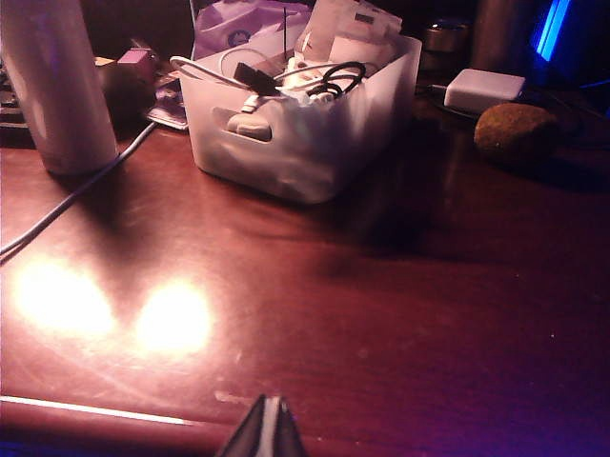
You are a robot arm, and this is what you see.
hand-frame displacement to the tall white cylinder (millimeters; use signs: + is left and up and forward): (196, 12, 290)
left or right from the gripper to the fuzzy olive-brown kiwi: right
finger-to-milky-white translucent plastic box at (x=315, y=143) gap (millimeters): 251
